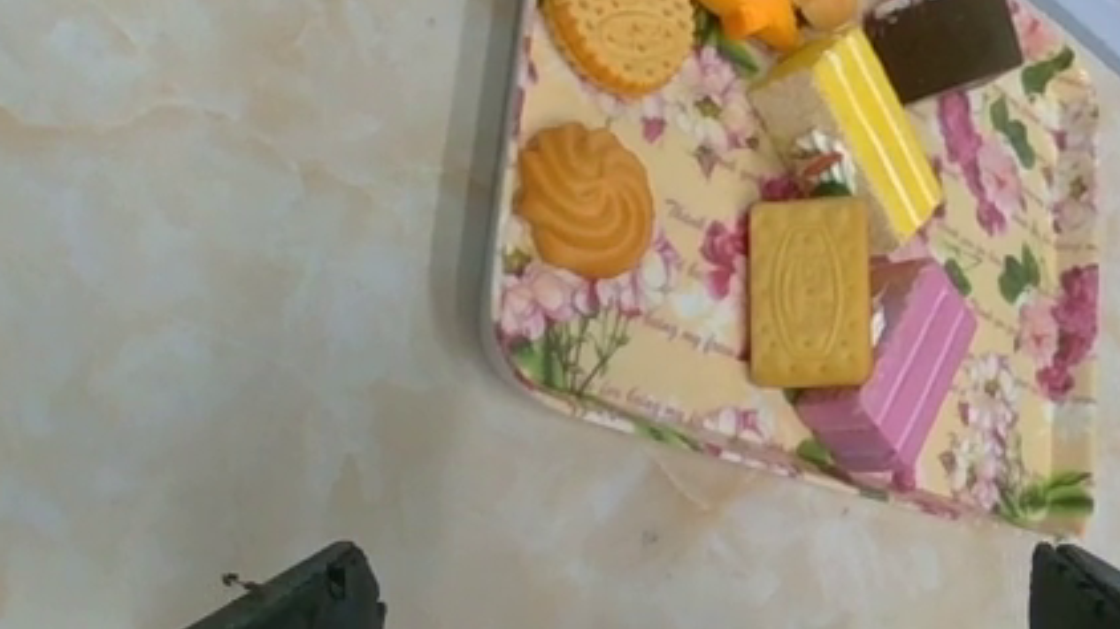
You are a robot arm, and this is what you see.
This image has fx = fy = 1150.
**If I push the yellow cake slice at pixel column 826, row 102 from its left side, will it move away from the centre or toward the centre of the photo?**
Away from the centre.

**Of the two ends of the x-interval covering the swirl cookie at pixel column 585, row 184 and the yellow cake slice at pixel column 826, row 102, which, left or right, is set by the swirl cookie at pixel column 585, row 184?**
Left.

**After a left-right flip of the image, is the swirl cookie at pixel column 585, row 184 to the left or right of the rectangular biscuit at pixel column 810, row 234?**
Right.

